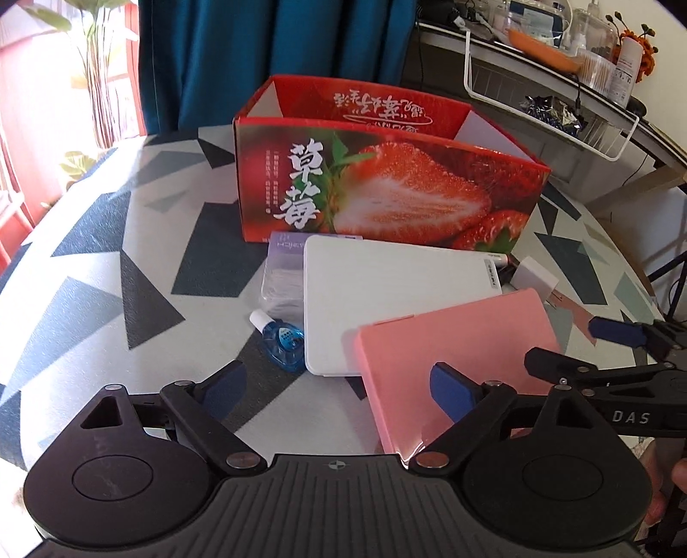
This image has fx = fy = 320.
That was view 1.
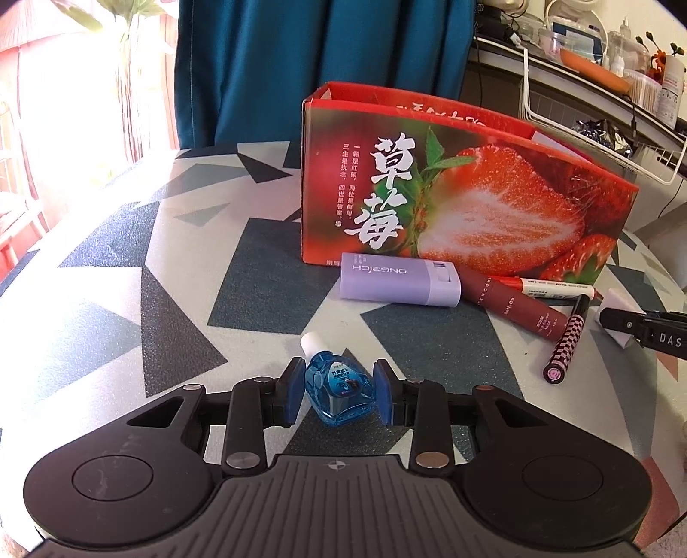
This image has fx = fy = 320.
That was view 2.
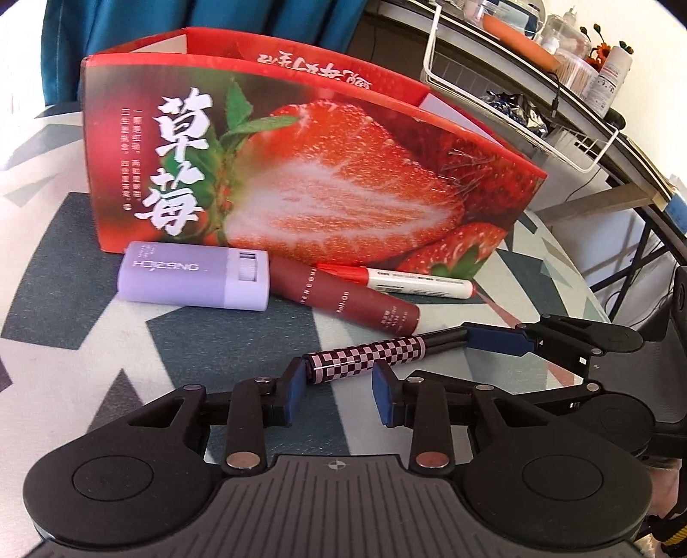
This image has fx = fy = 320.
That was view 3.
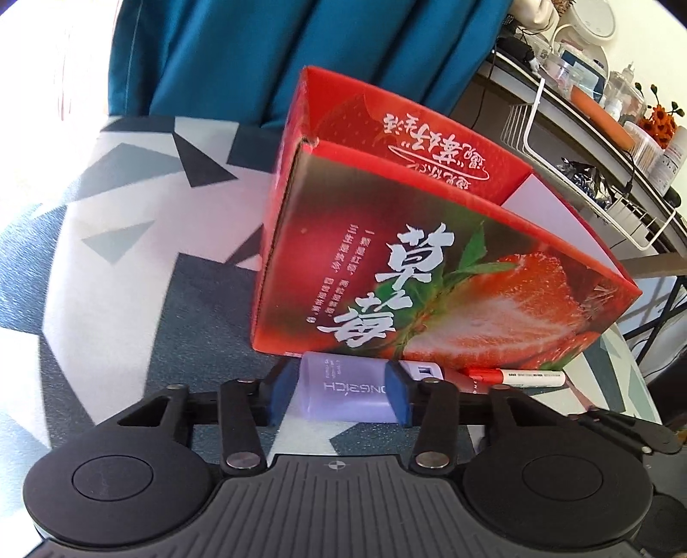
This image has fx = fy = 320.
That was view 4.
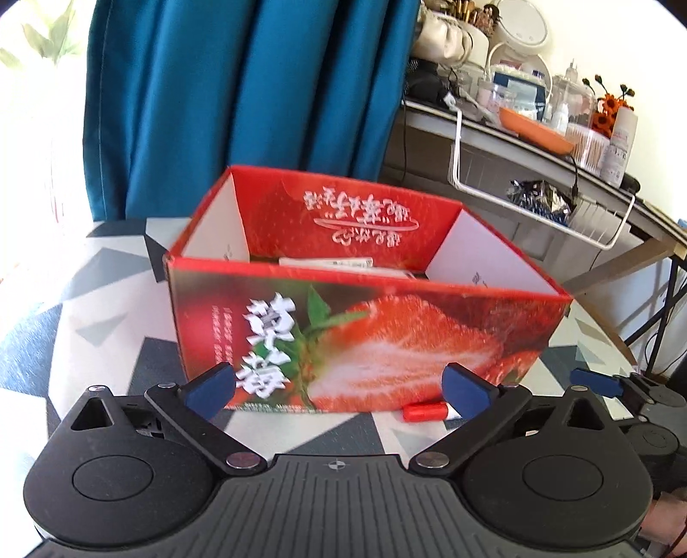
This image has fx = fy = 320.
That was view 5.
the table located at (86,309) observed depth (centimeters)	27.4
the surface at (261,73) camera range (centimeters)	33.7
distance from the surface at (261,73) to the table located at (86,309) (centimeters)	35.4
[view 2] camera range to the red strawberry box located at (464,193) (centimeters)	21.3
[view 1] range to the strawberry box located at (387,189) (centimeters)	27.9
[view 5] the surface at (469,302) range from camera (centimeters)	20.0
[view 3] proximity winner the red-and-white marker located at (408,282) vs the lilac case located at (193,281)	lilac case
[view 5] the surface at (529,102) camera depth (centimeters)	56.3
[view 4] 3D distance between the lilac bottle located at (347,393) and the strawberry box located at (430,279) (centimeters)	7.3
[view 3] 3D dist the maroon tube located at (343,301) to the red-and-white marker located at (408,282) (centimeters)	6.7
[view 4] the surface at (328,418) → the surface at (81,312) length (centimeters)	16.5
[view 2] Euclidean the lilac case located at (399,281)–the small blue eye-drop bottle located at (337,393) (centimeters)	11.0
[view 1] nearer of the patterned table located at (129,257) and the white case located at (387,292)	white case
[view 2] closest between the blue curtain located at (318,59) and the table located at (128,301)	table
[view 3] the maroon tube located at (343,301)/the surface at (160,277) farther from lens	maroon tube located at (343,301)
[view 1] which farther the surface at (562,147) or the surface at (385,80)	surface at (562,147)
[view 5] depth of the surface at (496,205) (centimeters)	96.0
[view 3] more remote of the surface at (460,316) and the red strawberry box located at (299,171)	surface at (460,316)
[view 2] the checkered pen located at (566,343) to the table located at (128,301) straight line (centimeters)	33.3
